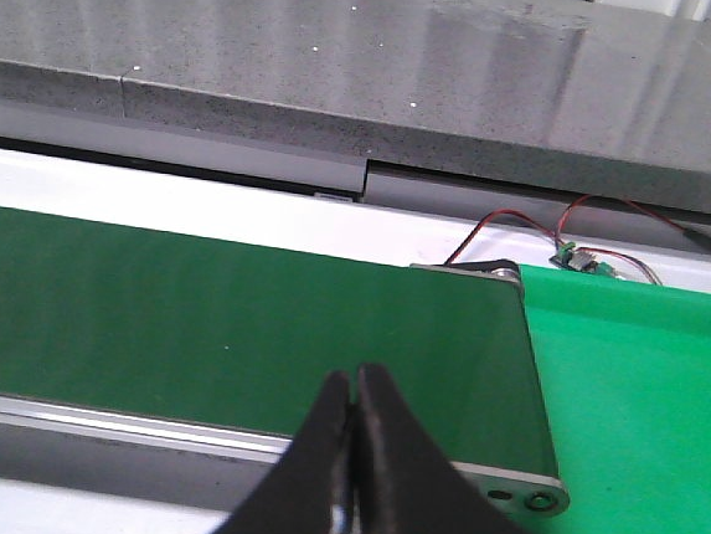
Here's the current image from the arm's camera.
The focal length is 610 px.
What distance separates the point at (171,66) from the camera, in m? 0.570
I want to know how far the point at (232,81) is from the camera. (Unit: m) 0.561
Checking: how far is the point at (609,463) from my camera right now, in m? 0.386
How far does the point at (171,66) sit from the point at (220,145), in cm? 8.6
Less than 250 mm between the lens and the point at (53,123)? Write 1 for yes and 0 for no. 0
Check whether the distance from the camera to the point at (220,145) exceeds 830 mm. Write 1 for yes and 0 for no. 0
